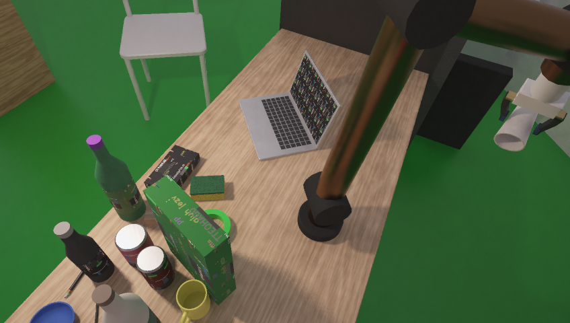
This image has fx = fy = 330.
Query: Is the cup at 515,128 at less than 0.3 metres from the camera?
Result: no
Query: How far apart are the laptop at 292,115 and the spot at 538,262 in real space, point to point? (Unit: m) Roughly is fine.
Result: That's roughly 1.4 metres.
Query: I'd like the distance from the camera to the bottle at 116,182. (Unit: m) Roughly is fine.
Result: The depth is 0.8 metres.
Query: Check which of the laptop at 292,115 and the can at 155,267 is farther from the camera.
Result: the laptop
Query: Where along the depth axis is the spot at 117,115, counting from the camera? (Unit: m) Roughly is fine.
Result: The depth is 2.1 metres.
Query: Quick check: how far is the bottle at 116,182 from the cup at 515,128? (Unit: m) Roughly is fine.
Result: Somewhere around 1.0 metres.
